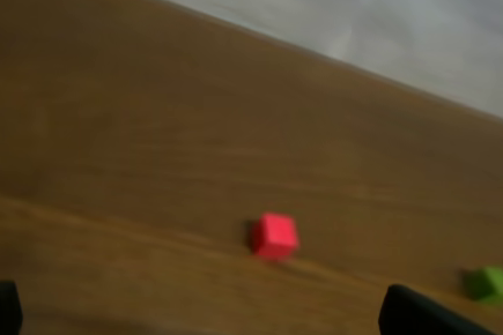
(1) The green cube at column 489, row 284 stays put; if you carried the small red cube at column 274, row 230 there, would you move it right or left across the image?
Solution: Right
(2) Image-space vertical direction needed to move the green cube at column 489, row 284 onto the small red cube at column 274, row 230: up or down?
Solution: Up
(3) Hey, can you tell me if the small red cube at column 274, row 230 is narrower than 0.07 m?
Solution: Yes
